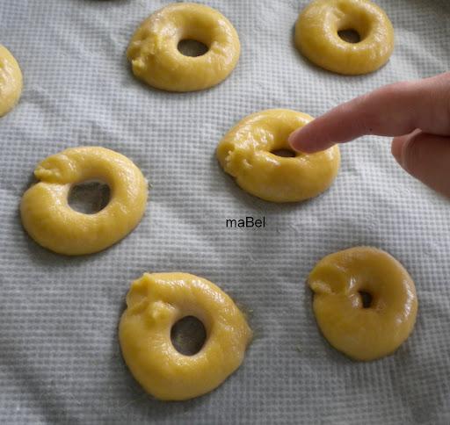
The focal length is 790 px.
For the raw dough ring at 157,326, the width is 5.5 centimetres.
